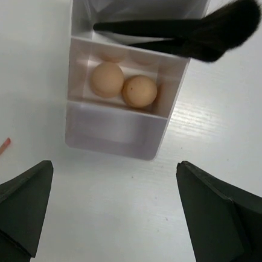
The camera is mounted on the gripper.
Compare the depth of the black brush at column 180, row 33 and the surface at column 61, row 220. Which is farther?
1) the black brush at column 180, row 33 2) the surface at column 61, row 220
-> 2
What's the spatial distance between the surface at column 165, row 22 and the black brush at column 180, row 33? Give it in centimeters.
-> 2.0 cm.
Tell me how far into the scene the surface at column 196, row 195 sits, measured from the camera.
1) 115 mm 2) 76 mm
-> 1
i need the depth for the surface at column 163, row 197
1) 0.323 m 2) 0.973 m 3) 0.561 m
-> 1
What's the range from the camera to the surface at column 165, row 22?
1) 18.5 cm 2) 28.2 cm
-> 1
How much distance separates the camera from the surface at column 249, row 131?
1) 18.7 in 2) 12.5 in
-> 2
